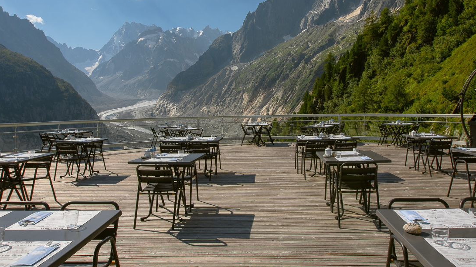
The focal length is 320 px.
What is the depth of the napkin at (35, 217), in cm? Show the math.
Edges: (17, 222), (53, 213)
Actual size: about 24.4 cm
Size in pixels = sqrt((53 - 17)^2 + (222 - 213)^2) = 37 px
Distance = focal length * actual size / size in pixels = 320 * 24.4 / 37 = 211.0 cm
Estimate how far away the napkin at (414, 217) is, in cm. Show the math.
Edges: (400, 211), (429, 223)
Actual size: about 20.5 cm
Size in pixels = sqrt((429 - 400)^2 + (223 - 211)^2) = 31 px
Distance = focal length * actual size / size in pixels = 320 * 20.5 / 31 = 211.6 cm
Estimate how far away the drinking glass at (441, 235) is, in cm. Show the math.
Edges: (440, 224), (440, 244)
Actual size: about 10.4 cm
Size in pixels = 244 - 224 = 20 px
Distance = focal length * actual size / size in pixels = 320 * 10.4 / 20 = 166.4 cm
